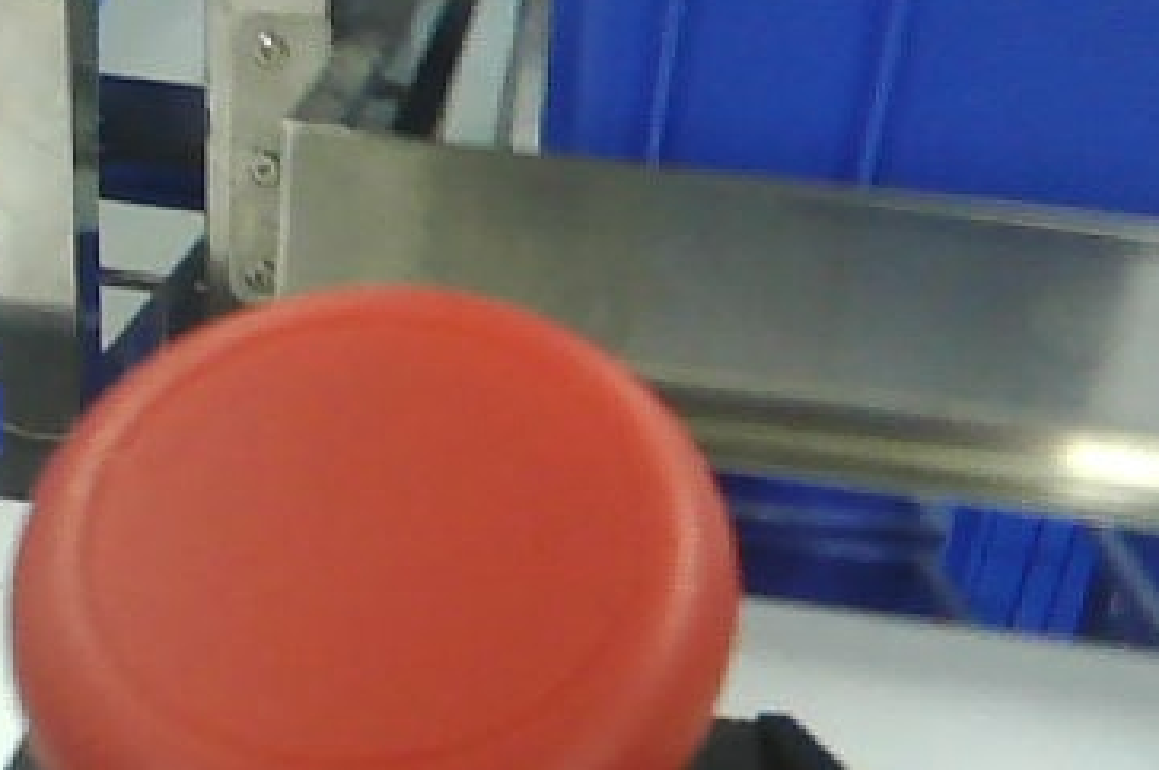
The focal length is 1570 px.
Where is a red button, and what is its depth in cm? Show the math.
Position in the image: (380, 561)
Edge pixels: (14, 607), (733, 607)
Apparent size = 733 - 14 = 719 px
Physical size: about 3.6 cm
Depth = focal length * physical size / apparent size = 1570 * 3.6 / 719 = 7.9 cm
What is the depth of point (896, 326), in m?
0.501
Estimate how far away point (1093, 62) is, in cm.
47.6
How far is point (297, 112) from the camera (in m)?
0.511
